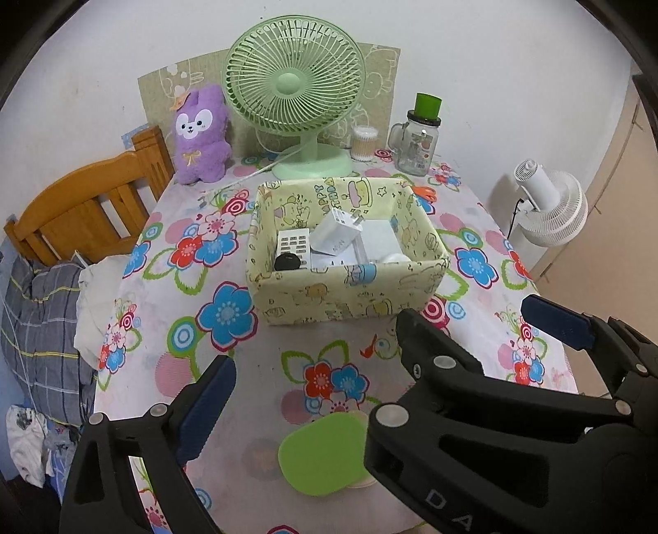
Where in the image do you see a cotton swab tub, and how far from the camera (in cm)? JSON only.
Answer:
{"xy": [364, 142], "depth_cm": 48.9}

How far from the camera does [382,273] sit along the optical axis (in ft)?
0.730

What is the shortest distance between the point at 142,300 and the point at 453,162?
0.831m

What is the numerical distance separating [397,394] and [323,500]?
0.459 ft

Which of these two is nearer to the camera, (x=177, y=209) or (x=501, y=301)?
(x=501, y=301)

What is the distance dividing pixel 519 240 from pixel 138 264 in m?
1.409

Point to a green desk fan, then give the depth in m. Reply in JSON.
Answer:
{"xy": [294, 90], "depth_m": 0.272}

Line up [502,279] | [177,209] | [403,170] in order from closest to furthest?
[502,279] → [177,209] → [403,170]

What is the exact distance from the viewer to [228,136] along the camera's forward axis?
1.607ft

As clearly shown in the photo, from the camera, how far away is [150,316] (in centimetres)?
28.7

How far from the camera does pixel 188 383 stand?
243 millimetres

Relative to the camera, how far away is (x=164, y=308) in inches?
11.64

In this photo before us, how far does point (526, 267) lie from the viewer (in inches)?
45.31

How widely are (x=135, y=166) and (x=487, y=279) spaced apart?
0.800 metres

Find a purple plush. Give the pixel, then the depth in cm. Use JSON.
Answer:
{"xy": [202, 136], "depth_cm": 39.3}

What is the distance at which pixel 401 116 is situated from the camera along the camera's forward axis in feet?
1.678

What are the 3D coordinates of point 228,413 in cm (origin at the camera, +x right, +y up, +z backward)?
(-11.1, -13.5, -22.9)

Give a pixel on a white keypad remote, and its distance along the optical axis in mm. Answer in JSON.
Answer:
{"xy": [292, 242], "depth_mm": 330}

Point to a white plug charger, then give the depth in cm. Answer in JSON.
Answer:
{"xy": [337, 234], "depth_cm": 31.2}

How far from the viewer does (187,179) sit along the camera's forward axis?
1.495ft

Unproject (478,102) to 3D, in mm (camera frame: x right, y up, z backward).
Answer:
(401, 505, -462)

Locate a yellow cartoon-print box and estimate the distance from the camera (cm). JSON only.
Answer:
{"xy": [350, 294], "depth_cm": 24.2}

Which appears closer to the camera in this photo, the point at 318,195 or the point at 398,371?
the point at 398,371
